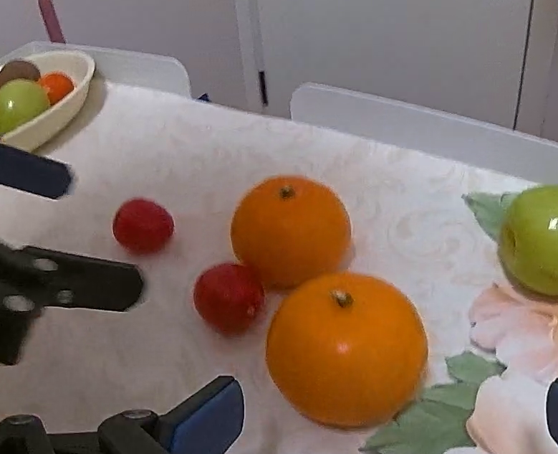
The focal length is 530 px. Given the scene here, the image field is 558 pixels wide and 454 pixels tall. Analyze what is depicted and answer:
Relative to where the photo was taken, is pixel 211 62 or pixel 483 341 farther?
pixel 211 62

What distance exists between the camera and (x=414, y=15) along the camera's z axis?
118.0 cm

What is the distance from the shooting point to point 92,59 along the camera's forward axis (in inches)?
19.33

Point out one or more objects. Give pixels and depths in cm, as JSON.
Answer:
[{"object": "white bowl", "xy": [58, 106], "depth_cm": 40.4}, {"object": "green apple", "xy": [554, 240], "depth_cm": 21.2}]

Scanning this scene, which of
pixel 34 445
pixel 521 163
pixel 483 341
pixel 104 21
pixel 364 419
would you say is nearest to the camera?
pixel 34 445

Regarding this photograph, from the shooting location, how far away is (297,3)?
1.360 metres

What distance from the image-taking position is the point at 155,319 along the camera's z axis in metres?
0.261

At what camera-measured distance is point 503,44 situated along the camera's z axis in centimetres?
108.3

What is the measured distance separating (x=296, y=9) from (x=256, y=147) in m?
1.137

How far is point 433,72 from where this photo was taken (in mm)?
1236

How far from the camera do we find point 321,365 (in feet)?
0.592

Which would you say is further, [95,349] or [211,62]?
[211,62]

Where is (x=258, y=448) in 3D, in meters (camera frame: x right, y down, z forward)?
(-0.011, 0.087, 0.199)

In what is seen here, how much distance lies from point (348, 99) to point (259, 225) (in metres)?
0.138

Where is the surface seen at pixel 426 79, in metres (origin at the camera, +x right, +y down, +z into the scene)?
(0.356, -0.370, 1.261)

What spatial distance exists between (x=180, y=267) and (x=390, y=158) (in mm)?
149

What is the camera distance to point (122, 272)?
0.191 m

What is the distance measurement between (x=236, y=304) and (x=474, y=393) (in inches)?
4.32
